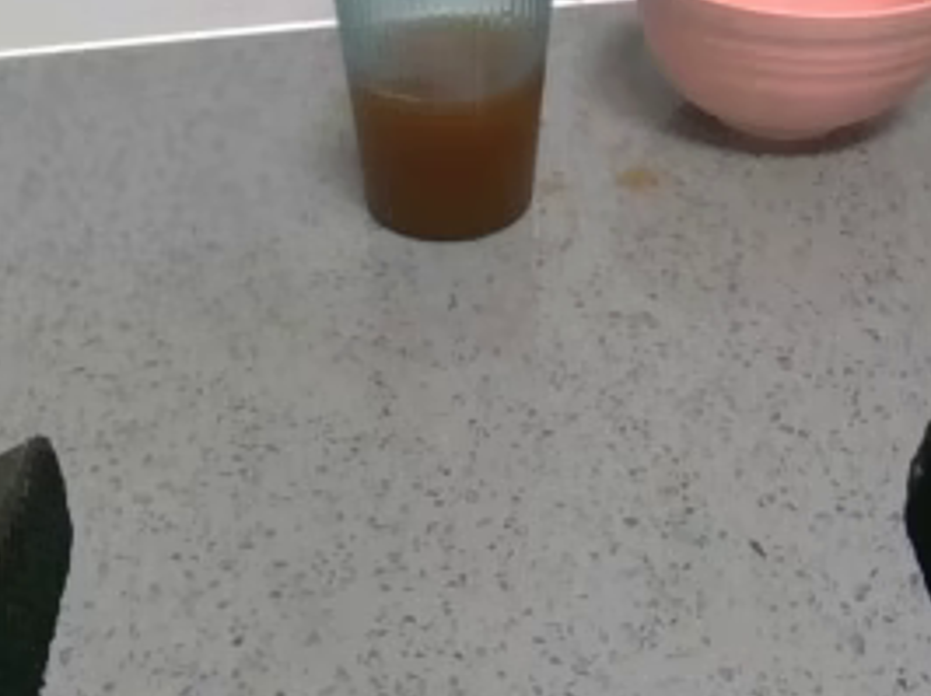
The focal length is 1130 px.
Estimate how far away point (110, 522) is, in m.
0.361
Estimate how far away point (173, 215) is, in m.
0.490
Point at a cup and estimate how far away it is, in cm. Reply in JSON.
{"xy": [442, 64], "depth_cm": 40.2}
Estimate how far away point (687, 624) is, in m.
0.320
